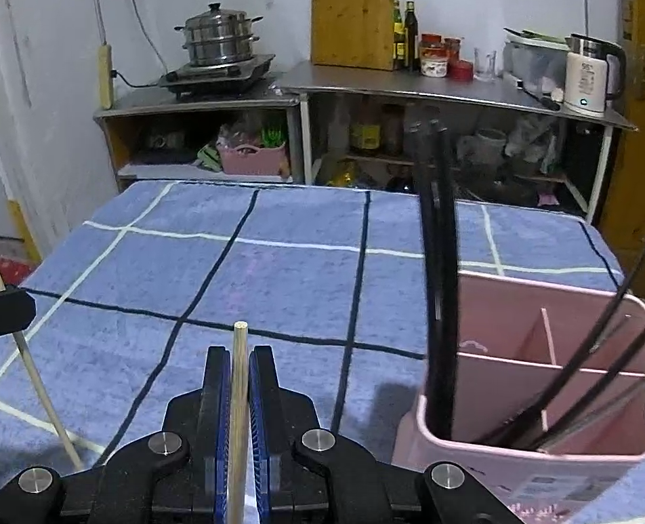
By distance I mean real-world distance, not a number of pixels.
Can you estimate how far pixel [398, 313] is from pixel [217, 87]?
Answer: 107.7 centimeters
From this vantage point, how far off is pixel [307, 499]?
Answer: 6.8 centimeters
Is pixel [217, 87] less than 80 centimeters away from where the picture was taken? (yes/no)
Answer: No
